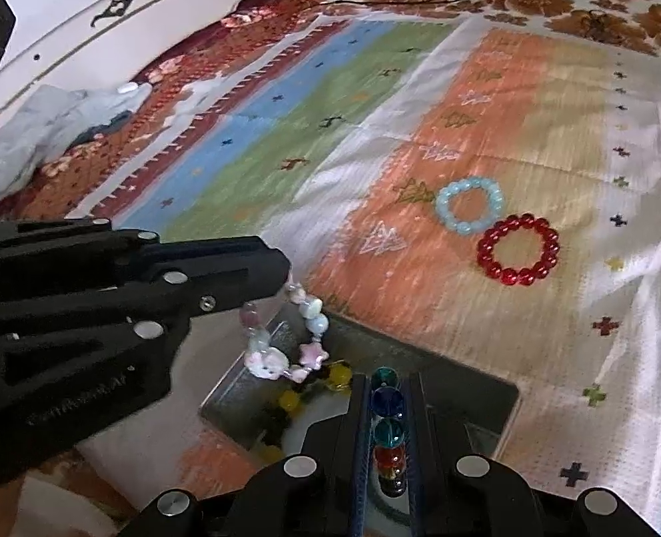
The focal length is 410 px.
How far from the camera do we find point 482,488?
0.213 feet

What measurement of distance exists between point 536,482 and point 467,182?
27.0cm

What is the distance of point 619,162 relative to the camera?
334mm

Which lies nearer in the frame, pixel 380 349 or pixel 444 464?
pixel 444 464

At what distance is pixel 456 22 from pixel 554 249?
58.0cm

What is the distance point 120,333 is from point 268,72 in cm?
66.4

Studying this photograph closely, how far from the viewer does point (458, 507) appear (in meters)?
0.065

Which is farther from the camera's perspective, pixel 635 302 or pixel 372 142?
pixel 372 142

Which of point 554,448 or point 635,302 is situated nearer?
point 554,448

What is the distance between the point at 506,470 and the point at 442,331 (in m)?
0.207

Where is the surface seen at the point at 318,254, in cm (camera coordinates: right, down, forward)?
(-1.0, -1.1, 34.4)

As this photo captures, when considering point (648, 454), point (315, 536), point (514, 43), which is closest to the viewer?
point (315, 536)

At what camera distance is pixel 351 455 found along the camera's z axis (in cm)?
8.2

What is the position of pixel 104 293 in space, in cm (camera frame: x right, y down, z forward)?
(-6.0, 0.6, 9.6)

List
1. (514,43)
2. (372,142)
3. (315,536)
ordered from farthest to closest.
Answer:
1. (514,43)
2. (372,142)
3. (315,536)

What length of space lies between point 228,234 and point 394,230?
0.519 ft

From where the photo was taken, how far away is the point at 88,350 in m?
0.079

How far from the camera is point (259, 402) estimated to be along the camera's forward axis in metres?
0.235

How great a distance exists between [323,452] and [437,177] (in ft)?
1.105

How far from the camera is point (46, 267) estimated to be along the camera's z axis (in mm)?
113

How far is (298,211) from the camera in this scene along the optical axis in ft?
1.255

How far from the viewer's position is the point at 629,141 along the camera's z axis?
1.156 feet

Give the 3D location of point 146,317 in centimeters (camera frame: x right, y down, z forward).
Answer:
(-4.8, 1.2, 9.8)
